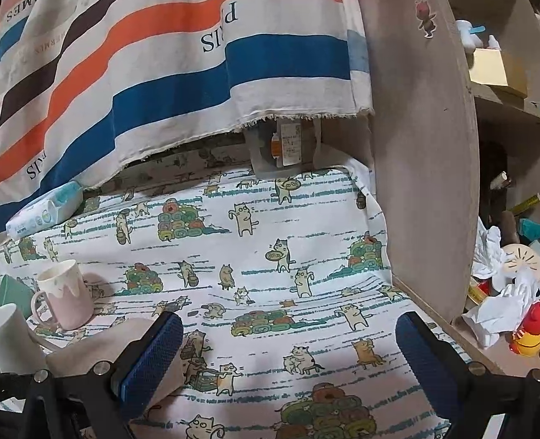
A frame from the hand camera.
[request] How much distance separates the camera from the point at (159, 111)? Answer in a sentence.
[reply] From the viewpoint of this photo, the point at (159, 111) is 32.6 centimetres away.
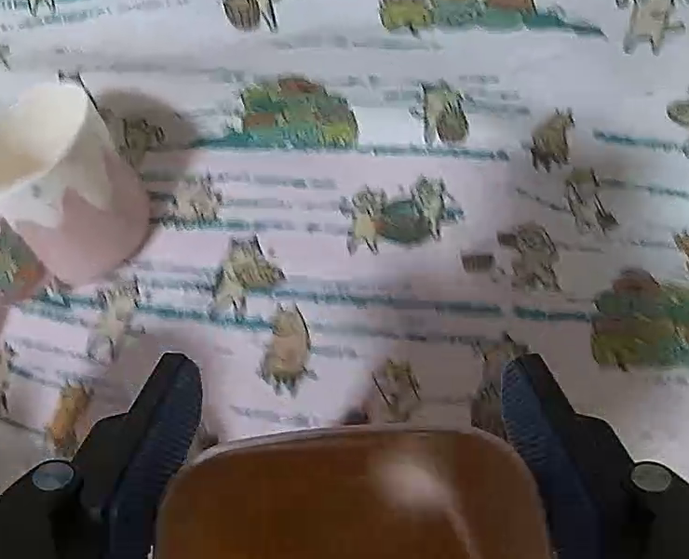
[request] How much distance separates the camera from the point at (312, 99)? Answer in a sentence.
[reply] From the viewpoint of this photo, the point at (312, 99) is 32.5 centimetres away.
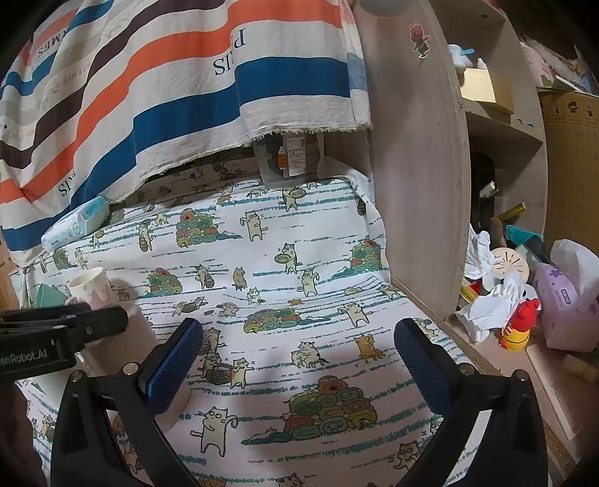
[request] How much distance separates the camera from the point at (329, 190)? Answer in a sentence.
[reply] From the viewpoint of this photo, the point at (329, 190) is 36.9 centimetres away.
